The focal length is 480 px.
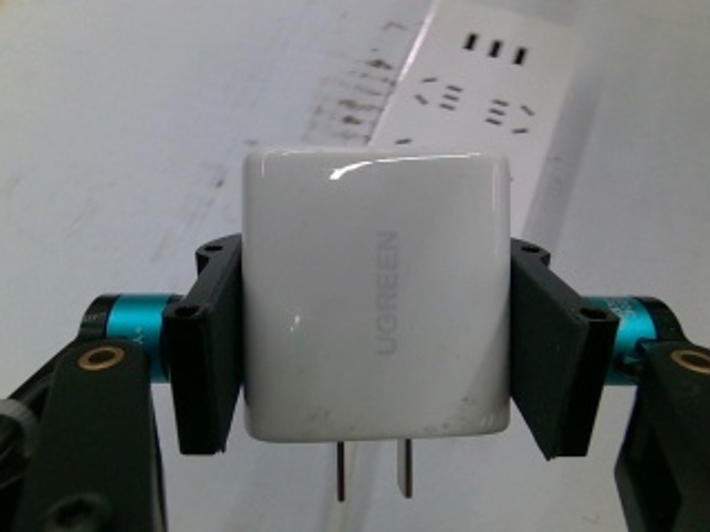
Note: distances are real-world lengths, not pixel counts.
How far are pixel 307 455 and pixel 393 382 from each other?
0.16 metres

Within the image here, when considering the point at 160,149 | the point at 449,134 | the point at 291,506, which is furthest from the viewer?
the point at 160,149

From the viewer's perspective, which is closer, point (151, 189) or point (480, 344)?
point (480, 344)

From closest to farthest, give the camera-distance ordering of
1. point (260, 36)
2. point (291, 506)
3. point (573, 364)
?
point (573, 364) < point (291, 506) < point (260, 36)

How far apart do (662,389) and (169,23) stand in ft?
1.14

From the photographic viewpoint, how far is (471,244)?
90 mm

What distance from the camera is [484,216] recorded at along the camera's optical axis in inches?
3.57

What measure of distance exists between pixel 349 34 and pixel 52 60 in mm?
196

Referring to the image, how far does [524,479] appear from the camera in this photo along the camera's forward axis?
22.5cm

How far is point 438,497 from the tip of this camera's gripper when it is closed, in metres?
0.15

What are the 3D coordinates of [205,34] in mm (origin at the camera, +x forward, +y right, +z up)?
(311, -99, 153)

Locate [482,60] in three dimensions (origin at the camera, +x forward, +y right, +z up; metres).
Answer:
(0.269, 0.070, 0.113)

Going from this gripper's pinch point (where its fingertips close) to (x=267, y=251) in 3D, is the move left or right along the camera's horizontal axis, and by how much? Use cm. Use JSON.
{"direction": "left", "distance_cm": 1.8}

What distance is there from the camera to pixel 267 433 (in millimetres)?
88

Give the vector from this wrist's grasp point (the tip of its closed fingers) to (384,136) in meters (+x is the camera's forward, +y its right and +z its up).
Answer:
(0.139, 0.013, 0.075)

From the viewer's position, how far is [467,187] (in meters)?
0.09

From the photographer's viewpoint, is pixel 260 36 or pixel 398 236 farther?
pixel 260 36

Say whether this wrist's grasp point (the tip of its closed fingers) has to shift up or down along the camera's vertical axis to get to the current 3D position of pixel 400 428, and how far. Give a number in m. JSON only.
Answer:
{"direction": "down", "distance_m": 0.023}

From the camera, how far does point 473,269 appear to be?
90 millimetres

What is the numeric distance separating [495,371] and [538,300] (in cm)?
1.6

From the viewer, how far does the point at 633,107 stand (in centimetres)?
29.4

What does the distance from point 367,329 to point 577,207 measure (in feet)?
0.74

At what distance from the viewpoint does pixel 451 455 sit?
0.23 metres

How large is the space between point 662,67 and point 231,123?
264 mm

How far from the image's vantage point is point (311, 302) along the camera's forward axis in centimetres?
8.6

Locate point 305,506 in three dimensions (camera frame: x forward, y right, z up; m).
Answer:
(0.219, -0.023, -0.110)

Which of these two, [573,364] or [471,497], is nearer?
[573,364]
